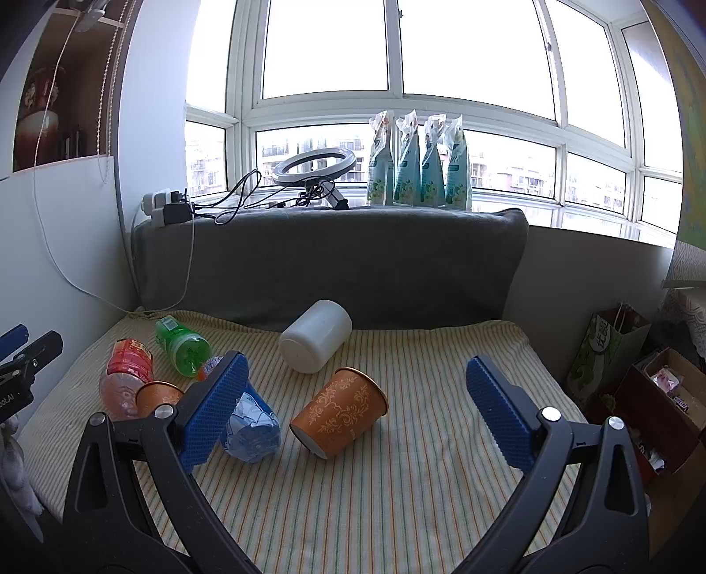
Distance to the camera of the orange-and-blue bottle at pixel column 246, row 419, compared with the white jar at pixel column 315, row 335: closer.
Considering only the image's vertical axis, the way the orange-and-blue bottle at pixel column 246, row 419 lies from the grey cushion at pixel column 330, row 264 is down.
To be horizontally centred in the photo, the orange-and-blue bottle at pixel column 246, row 419 would need to move right.
